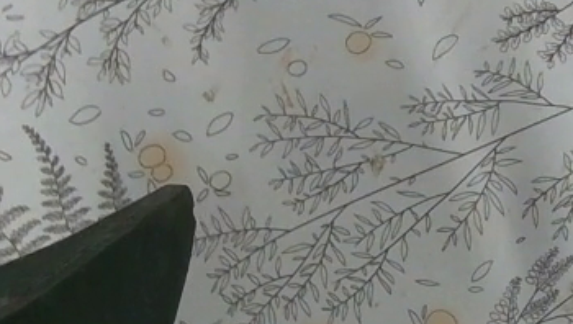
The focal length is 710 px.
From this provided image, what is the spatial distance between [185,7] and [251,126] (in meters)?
0.048

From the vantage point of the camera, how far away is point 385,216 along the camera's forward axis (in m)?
0.231

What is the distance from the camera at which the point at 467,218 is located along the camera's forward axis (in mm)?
228

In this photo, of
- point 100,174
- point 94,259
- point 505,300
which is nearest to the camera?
point 94,259

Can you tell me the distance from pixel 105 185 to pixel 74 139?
0.74 inches

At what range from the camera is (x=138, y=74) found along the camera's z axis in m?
0.247

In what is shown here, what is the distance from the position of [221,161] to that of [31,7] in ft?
0.280

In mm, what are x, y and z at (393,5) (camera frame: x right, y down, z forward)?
(37, -54, 238)

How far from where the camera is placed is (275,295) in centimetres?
23.4

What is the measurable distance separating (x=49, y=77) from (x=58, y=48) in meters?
0.010

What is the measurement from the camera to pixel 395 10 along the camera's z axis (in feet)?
0.781

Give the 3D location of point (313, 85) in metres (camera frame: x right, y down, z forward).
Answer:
(0.010, -0.026, 0.239)

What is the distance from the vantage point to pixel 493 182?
22.8 cm

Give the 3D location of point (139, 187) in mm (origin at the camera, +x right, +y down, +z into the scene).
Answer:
(-47, 8, 243)

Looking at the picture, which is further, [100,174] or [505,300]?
[100,174]

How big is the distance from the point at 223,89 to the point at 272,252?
57 mm

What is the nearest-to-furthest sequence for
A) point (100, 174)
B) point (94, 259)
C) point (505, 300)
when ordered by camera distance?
1. point (94, 259)
2. point (505, 300)
3. point (100, 174)

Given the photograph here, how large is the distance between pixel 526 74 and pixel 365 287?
0.089m

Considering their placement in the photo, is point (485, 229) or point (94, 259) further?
point (485, 229)

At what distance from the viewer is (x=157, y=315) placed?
0.136 m

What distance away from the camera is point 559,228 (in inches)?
8.80

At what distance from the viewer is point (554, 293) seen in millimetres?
222

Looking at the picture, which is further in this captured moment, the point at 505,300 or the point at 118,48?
the point at 118,48
